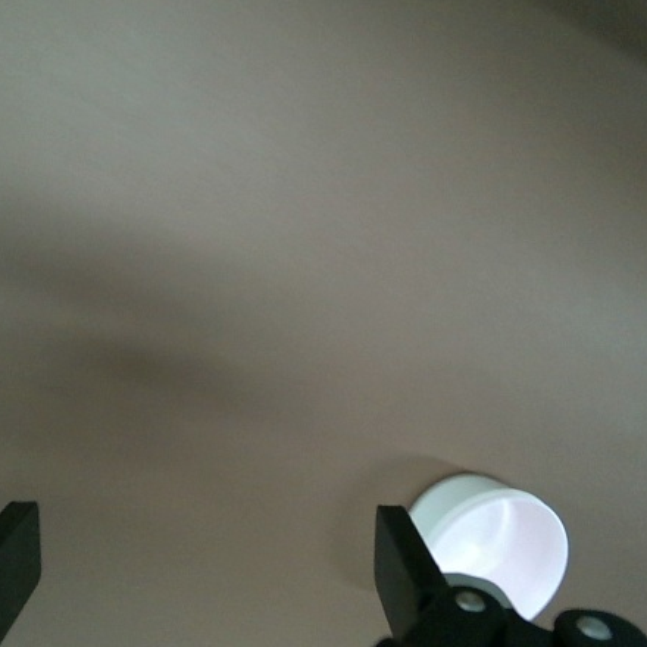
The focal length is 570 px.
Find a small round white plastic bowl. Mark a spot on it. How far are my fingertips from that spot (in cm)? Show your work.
Where the fingertips would meet: pixel (210, 515), depth ≈ 16.4 cm
Small round white plastic bowl: pixel (487, 530), depth ≈ 42.8 cm
Ahead = object depth - fingertip depth = 42.8 - 16.4 = 26.4 cm
Right of the fingertips ≈ 19.3 cm
Down from the fingertips ≈ 11.1 cm
Straight-line distance = sqrt(ahead^2 + right^2 + down^2) = sqrt(26.4^2 + 19.3^2 + 11.1^2) = 34.5 cm
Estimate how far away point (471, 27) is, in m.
0.377
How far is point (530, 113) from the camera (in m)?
0.400
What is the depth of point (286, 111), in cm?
36.5
